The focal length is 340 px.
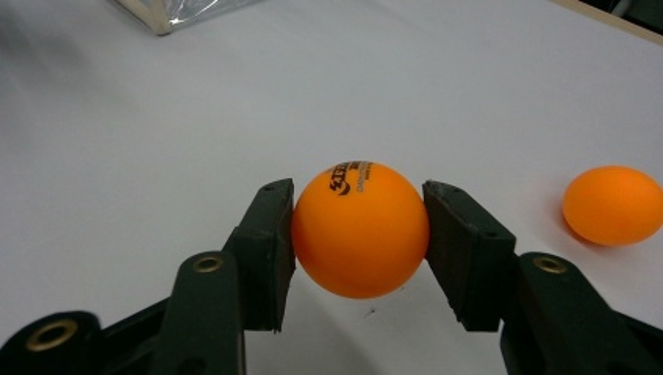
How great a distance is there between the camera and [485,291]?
0.070 m

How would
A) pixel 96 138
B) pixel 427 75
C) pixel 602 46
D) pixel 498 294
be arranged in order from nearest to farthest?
pixel 498 294 < pixel 96 138 < pixel 427 75 < pixel 602 46

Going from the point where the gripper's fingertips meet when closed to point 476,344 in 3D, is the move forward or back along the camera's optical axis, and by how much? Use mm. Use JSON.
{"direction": "forward", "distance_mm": 31}

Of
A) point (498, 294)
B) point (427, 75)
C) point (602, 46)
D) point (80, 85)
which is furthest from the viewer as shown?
point (602, 46)

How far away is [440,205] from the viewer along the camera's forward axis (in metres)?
0.082

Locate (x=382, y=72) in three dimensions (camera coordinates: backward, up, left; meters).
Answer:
(-0.254, 0.087, -0.039)

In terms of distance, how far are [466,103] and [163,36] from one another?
0.232 metres

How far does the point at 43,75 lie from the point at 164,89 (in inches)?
3.12

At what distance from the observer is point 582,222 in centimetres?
16.8

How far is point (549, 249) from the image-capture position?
174 millimetres

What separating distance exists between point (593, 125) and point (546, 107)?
1.28 inches

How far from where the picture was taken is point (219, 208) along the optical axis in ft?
0.565

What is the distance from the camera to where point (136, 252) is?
0.507 feet

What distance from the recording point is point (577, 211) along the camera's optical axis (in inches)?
6.66

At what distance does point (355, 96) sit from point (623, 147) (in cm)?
18.2

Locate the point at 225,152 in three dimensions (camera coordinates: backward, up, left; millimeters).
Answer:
(-195, 21, 60)

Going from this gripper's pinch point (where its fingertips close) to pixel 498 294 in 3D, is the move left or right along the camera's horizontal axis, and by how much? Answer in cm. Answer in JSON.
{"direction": "right", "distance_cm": 2.6}

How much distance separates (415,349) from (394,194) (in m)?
0.096

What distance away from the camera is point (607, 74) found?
27.6 centimetres

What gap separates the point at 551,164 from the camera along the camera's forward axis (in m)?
0.210

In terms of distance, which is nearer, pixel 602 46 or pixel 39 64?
pixel 39 64

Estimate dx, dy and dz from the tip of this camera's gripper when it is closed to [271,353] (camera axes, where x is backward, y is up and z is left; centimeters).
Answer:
(-2.3, -5.8, 3.3)

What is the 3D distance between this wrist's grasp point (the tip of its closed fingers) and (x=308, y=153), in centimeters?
9.4

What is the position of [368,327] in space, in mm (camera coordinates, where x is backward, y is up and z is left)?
(-144, -59, -16)

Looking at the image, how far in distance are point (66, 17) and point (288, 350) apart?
0.980 feet

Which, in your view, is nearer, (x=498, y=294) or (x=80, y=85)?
(x=498, y=294)

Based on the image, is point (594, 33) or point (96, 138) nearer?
point (96, 138)
